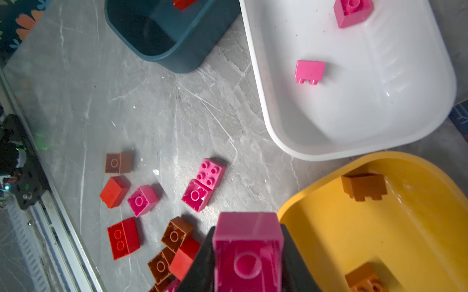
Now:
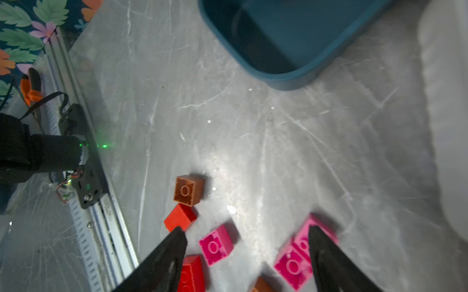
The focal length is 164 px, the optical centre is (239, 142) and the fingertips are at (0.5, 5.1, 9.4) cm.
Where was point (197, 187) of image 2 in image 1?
[124, 158]
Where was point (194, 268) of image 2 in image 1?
[126, 224]
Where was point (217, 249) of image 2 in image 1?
[142, 201]
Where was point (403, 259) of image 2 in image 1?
[266, 171]
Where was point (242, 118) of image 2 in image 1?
[158, 100]
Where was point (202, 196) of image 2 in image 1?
[133, 167]
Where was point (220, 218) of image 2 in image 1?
[148, 181]
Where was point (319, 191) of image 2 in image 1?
[213, 141]
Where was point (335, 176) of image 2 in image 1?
[222, 127]
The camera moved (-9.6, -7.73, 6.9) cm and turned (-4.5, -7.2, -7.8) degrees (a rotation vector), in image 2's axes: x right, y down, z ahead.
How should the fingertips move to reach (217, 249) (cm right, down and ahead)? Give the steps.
Same point in image 1: (142, 201)
Lens distortion: small
With the camera's turn undone = (142, 201) rotated by (4.5, 7.2, 7.8) degrees = (164, 173)
Parallax in y = 173 - 249 = -76 px
Pixels from centre = 173 - 142 = 31 px
Depth = (focal length * move down - pixels from centre * move ahead) / parallax = (164 * (-7.73) - 31 * 6.9) / (-76) = (-1267.72 - 213.9) / (-76) = -1481.62 / (-76) = 19.5 cm
Right of the camera ~ -2.6 cm
Down from the camera ~ 11.9 cm
From the fingertips = (right, down, depth) - fingertips = (-2.6, 11.9, 19.5) - (0.5, 5.1, 9.4) = (-3.1, 6.8, 10.1) cm
Is that point where the fingertips would close? no
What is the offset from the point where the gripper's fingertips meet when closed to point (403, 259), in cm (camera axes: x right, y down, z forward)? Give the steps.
Same point in image 1: (266, 171)
Lens distortion: small
With the camera's turn undone = (266, 171) rotated by (4.5, 7.2, 7.8) degrees = (284, 163)
Parallax in x = 284 - 403 = -119 px
Pixels from centre = 284 - 239 = 45 px
Depth = (focal length * move right - pixels from centre * move ahead) / parallax = (164 * (-9.6) - 45 * 6.9) / (-119) = (-1574.4 - 310.5) / (-119) = -1884.9 / (-119) = 15.8 cm
Right of the camera ~ 15.8 cm
Down from the camera ~ 10.6 cm
From the fingertips = (right, down, depth) - fingertips = (15.8, 10.6, 15.8) - (0.5, 5.1, 9.4) = (15.3, 5.5, 6.4) cm
Is that point where the fingertips would close? no
